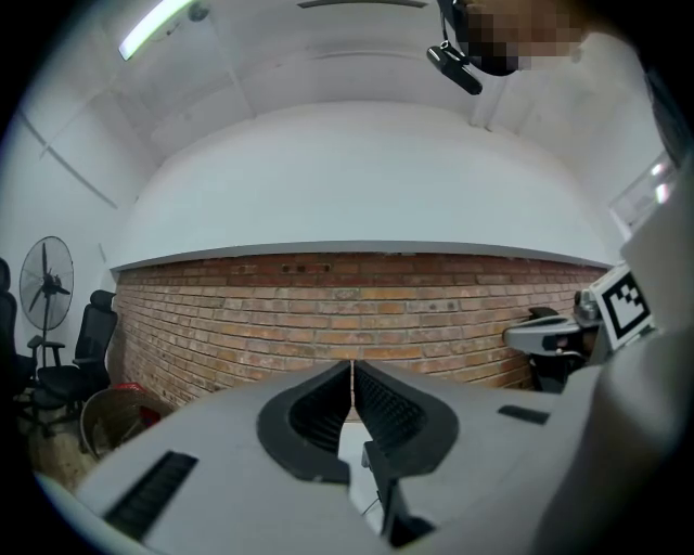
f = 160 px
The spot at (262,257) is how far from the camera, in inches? about 29.9 in
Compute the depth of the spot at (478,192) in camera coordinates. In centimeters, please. about 64.1 cm
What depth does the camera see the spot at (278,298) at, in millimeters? about 686 mm
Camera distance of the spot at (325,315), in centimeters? about 64.8 cm
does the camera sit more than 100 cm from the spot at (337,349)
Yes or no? no
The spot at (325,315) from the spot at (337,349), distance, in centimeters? about 14.1 cm
